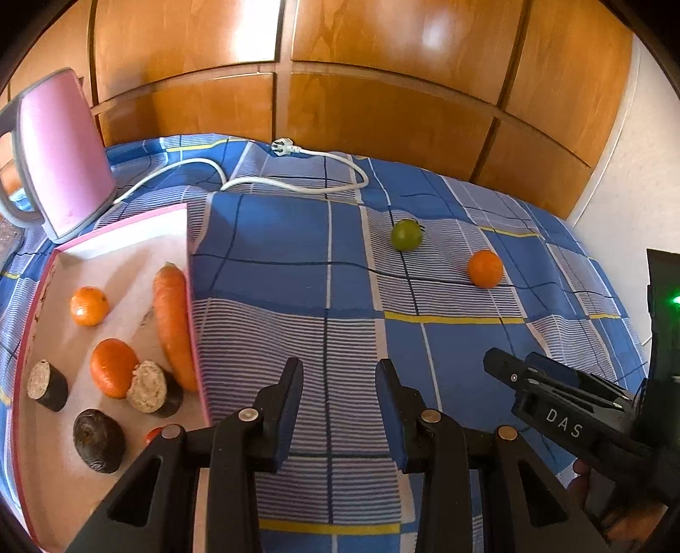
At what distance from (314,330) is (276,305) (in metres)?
0.037

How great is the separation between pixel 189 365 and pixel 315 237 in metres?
0.168

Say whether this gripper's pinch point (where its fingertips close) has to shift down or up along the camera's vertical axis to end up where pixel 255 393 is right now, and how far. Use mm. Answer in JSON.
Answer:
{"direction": "down", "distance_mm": 27}

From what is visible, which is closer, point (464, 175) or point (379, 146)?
point (379, 146)

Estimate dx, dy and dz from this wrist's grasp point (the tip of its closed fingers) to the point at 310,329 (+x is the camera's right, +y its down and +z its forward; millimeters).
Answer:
(-20, -10, 59)

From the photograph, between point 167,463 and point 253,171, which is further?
point 253,171

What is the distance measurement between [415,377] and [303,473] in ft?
0.329

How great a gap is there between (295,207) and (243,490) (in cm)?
26.1

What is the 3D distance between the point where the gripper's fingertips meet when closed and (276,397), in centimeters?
4.7

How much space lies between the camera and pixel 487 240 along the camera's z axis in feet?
0.981

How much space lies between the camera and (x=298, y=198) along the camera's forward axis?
0.276 m

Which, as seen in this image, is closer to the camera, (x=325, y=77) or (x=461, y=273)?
(x=461, y=273)

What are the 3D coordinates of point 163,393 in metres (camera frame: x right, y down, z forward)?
(-0.098, 0.055, 0.116)

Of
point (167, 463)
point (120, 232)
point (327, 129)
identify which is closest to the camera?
point (167, 463)

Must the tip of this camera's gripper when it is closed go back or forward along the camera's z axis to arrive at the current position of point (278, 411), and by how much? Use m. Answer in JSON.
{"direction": "back", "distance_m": 0.050}

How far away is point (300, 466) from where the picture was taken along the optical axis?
0.412 feet

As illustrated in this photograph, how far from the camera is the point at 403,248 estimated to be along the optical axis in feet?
0.835

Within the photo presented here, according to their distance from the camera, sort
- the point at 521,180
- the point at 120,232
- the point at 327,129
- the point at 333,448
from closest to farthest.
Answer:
the point at 333,448
the point at 120,232
the point at 327,129
the point at 521,180

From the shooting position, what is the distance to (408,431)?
71 mm

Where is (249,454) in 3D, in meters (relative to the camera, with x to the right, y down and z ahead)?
(-0.027, 0.047, 0.065)

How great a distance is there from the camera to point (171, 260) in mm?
204

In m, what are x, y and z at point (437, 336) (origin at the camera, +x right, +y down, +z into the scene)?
(0.081, 0.033, 0.200)

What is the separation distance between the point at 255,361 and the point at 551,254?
451 mm

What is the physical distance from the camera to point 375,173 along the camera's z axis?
36.2 centimetres

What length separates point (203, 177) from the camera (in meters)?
0.308

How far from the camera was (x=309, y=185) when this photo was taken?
0.988 ft

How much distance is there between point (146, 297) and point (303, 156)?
0.308 m
